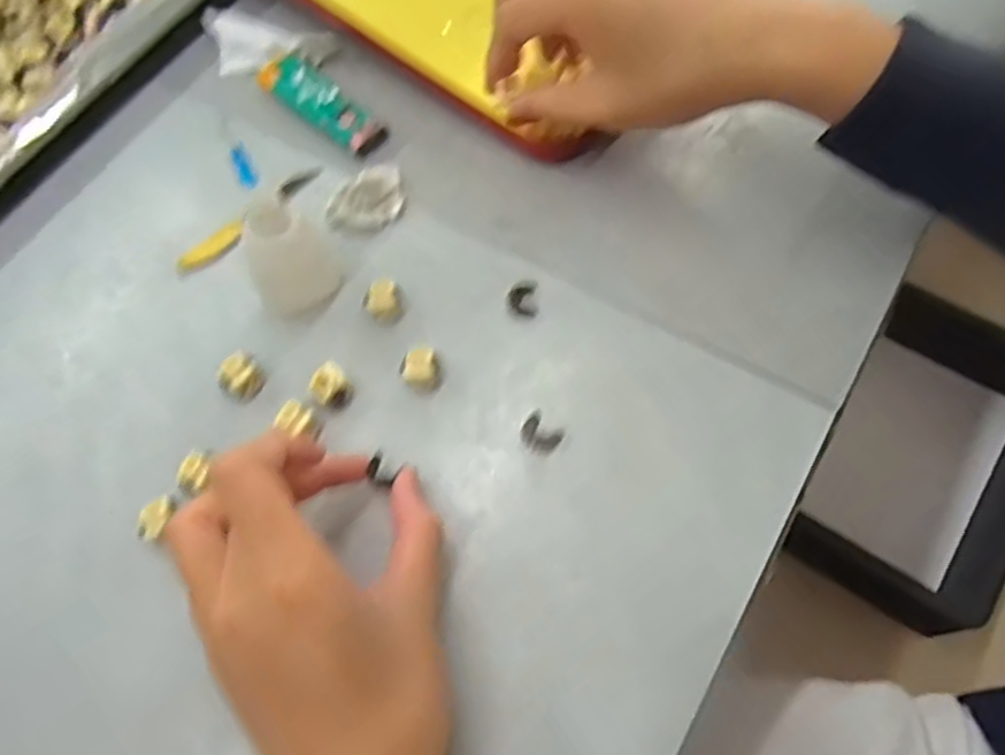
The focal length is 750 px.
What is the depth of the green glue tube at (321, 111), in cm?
38.5
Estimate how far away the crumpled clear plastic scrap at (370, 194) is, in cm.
35.4
